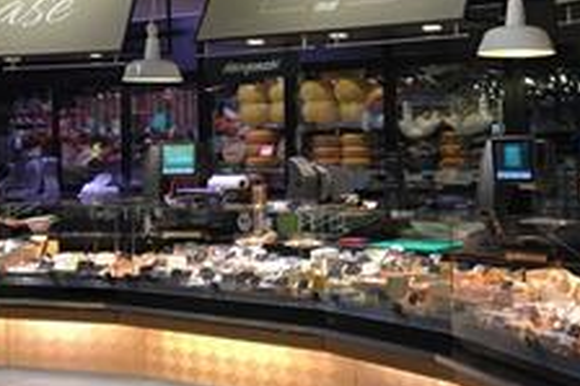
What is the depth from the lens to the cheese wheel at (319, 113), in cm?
1091.4
